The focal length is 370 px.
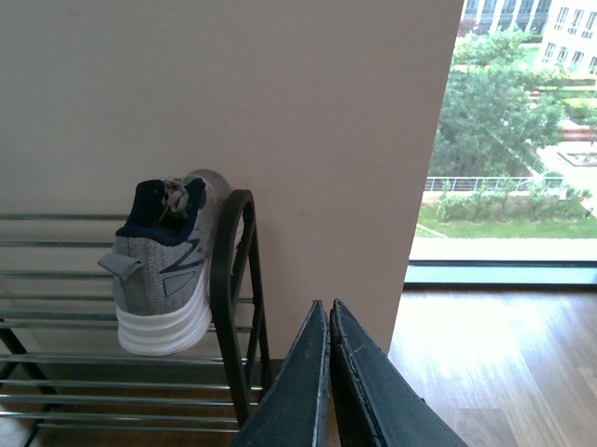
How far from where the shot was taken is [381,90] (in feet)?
1.409

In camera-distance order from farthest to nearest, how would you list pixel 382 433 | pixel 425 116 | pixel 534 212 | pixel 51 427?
pixel 534 212, pixel 51 427, pixel 425 116, pixel 382 433

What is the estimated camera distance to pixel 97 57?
409mm

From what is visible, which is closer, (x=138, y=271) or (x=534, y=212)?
(x=138, y=271)

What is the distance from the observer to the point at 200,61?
411mm

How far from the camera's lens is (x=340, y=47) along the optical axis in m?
0.404

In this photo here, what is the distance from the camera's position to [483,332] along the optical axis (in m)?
1.011

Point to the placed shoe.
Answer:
(158, 269)

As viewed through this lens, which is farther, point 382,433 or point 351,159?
point 351,159

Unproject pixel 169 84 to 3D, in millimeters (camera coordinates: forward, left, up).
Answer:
(425, 149, 166)

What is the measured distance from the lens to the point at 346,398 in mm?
77

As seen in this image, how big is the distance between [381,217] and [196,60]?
312 millimetres

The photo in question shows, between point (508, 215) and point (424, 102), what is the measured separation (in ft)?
2.744

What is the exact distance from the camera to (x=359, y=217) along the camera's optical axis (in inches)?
20.81

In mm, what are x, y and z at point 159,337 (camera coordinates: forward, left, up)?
(298, 112, -89)

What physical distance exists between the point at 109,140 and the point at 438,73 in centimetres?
40.2

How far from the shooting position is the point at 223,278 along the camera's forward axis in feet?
1.111

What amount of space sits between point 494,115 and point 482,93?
0.072 meters
